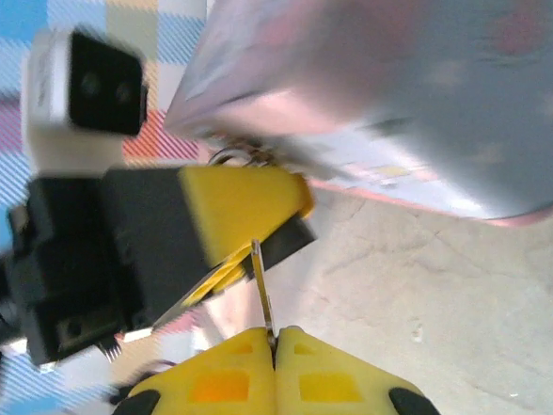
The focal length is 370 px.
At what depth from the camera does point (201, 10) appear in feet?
2.259

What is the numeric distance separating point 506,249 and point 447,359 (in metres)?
0.061

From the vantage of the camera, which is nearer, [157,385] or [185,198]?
[157,385]

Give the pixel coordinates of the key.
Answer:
[262,289]

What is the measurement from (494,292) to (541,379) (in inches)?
1.29

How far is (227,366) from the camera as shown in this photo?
0.235ft

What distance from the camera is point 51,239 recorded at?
0.414 feet

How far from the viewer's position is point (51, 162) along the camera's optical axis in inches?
5.84

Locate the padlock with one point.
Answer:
(241, 158)

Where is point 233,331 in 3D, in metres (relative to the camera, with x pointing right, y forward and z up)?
(-0.057, 0.492, -0.166)

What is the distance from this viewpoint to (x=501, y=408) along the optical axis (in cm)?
14.6

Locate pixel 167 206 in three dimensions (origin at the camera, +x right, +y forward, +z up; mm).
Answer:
(-36, 121, 0)

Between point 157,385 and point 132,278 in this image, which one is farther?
point 132,278

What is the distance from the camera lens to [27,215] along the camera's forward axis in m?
0.129

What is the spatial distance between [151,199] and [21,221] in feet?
0.165

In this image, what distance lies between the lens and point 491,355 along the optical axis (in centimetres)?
15.0

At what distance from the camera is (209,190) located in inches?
4.65

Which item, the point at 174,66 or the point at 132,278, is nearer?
the point at 132,278

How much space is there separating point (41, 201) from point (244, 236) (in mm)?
73
